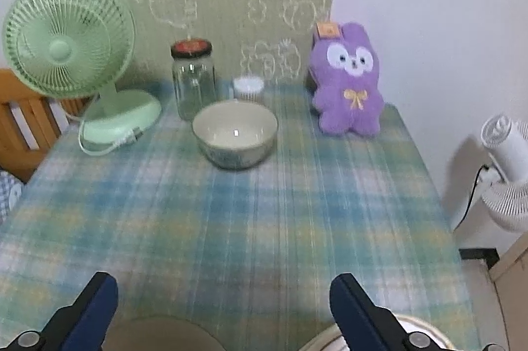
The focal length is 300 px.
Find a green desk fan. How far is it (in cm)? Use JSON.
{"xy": [70, 27], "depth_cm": 32.6}
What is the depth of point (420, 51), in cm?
49.5
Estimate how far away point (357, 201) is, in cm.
40.9
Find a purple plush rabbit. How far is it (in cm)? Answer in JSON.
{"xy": [344, 65], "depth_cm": 46.5}
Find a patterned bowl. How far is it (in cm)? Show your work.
Location: (234, 131)
Endpoints: (192, 128), (275, 141)
Size in the image = √((275 − 192)² + (141 − 128)²) = 84 px
Real size ≈ 12.0 cm
Distance = focal length × real size / size in the image = 300 × 12.0 / 84 = 42.9 cm
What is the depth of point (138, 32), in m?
0.562
